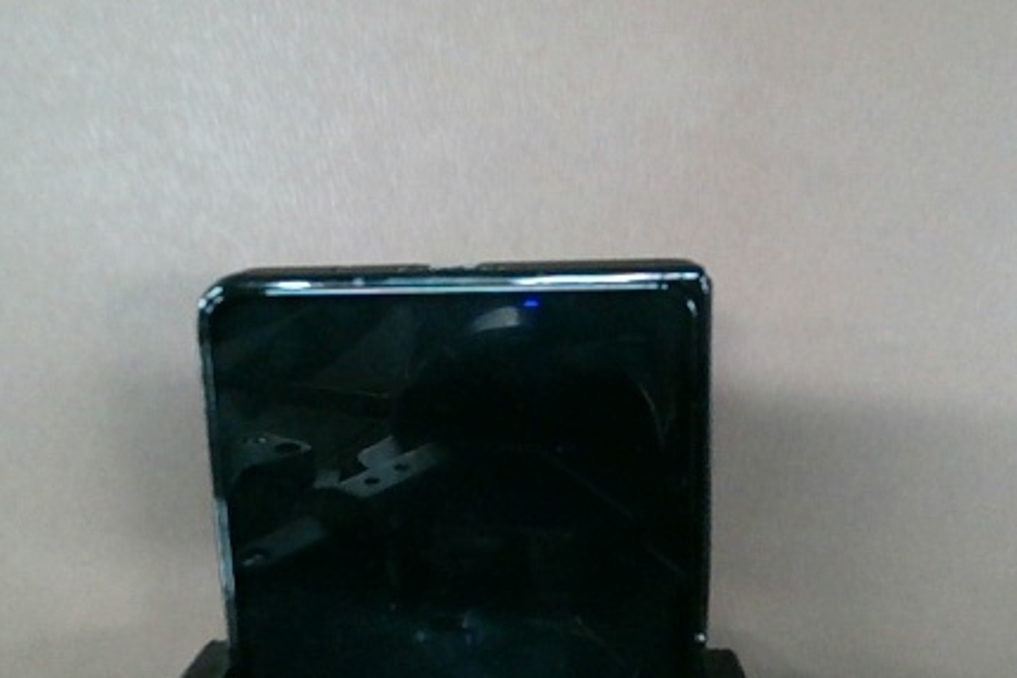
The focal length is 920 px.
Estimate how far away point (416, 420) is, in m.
0.123
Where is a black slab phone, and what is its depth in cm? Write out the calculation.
Pixel: (461, 468)
Edge pixels: (224, 577), (705, 577)
Span in the image = 705 − 224 = 481 px
Physical span ≈ 6.7 cm
Distance from the camera = focal length × physical span / span in the image = 920 × 6.7 / 481 = 12.8 cm
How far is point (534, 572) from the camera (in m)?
0.126
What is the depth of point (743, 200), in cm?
15.8
